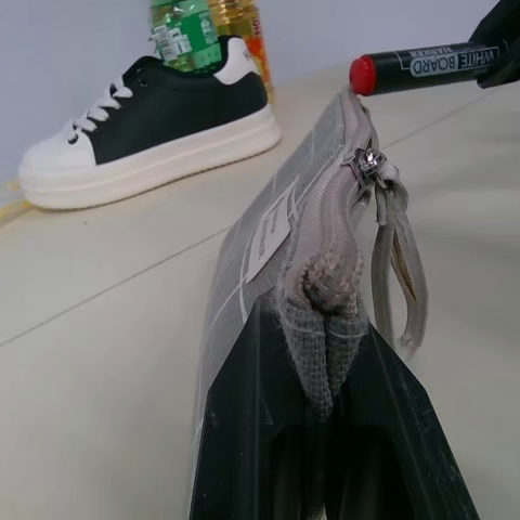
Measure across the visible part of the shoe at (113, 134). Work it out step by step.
Real size ≈ 24.6 cm
Endpoints: (21, 165), (263, 85)
Size in pixels = √((263 − 21)² + (165 − 85)²) = 255 px
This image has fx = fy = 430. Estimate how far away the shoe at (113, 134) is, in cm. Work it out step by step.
Depth = focal length × real size ÷ size in pixels = 430 × 24.6 ÷ 255 = 41.5 cm
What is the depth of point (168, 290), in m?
0.26
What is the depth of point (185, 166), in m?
0.41
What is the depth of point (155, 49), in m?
0.41
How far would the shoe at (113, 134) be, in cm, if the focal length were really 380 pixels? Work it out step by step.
Depth = focal length × real size ÷ size in pixels = 380 × 24.6 ÷ 255 = 36.7 cm
